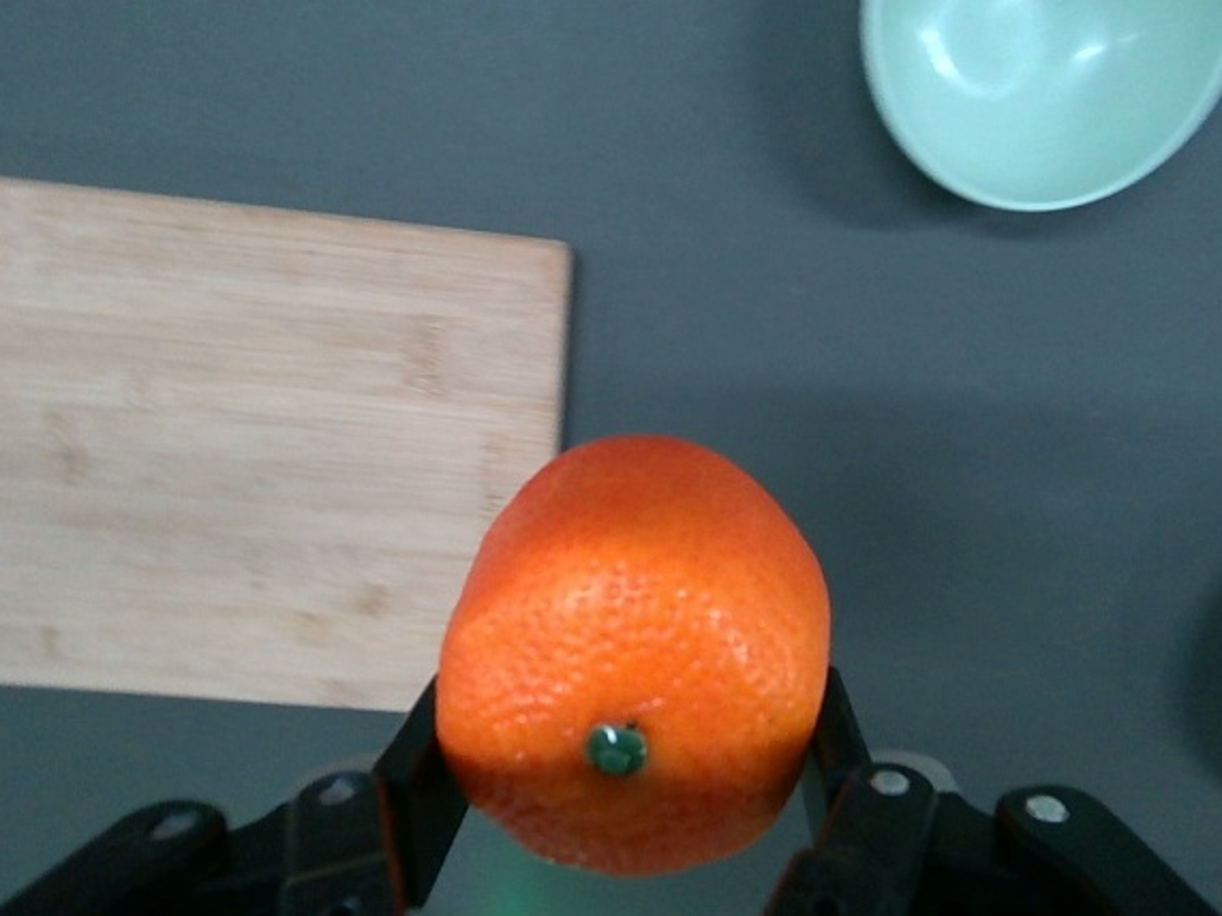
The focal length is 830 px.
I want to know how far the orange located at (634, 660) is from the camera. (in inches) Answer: 4 inches from the camera.
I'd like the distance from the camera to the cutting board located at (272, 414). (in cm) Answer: Somewhere near 36 centimeters.
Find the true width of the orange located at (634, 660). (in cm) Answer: About 6 centimeters across.
